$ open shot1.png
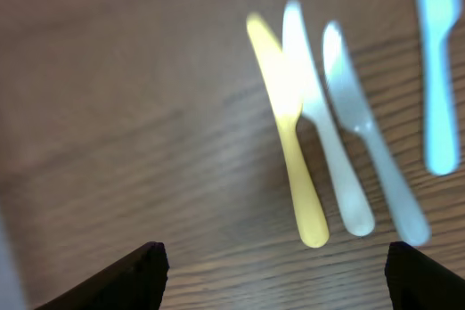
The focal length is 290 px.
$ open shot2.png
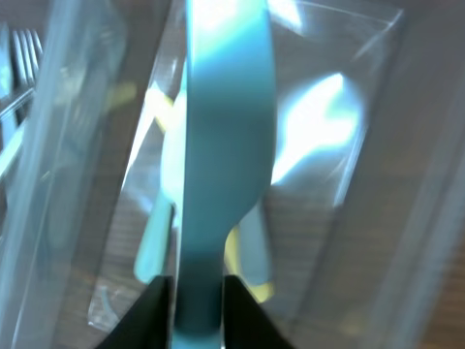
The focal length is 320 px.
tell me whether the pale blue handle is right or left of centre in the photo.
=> Left.
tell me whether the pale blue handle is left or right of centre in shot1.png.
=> Right.
